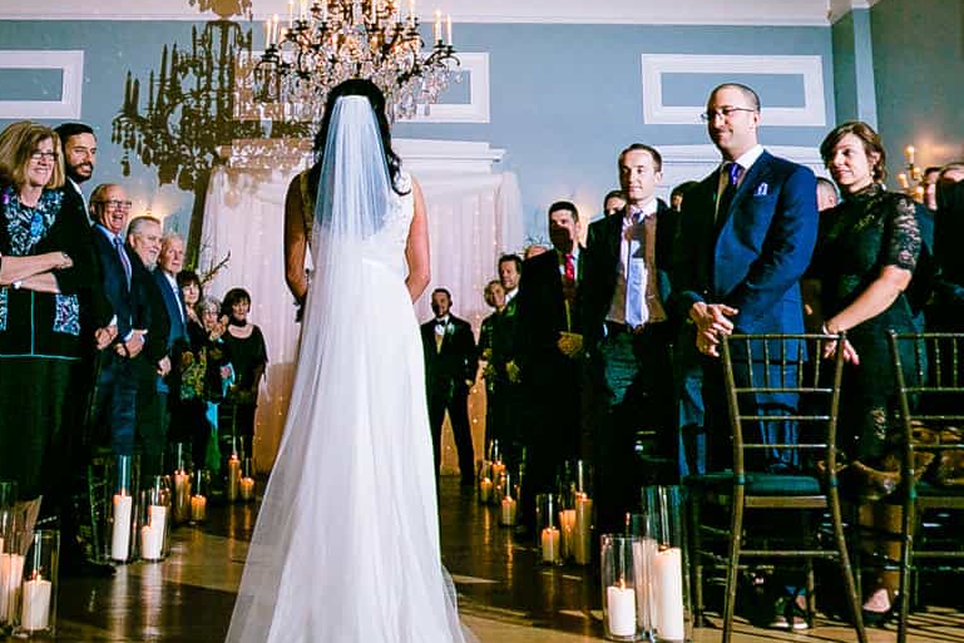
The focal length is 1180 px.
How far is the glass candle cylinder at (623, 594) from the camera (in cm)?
305.7
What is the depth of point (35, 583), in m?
2.96
